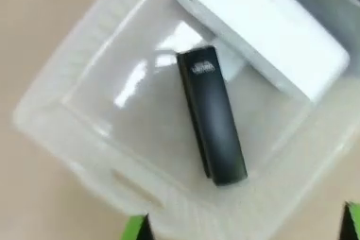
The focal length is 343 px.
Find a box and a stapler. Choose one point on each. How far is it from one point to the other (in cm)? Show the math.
Box: at (262, 36), depth ~ 23.1 cm
Stapler: at (212, 115), depth ~ 26.4 cm
Offset in the image plane ~ 6.5 cm
Depth offset = 26.4 - 23.1 = 3.3 cm
Total distance = sqrt(offset in the image plane**2 + depth offset**2) = sqrt(6.5**2 + 3.3**2) = 7.3 cm
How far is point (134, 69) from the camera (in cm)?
28.9
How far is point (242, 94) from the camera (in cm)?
31.2
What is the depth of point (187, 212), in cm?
28.5
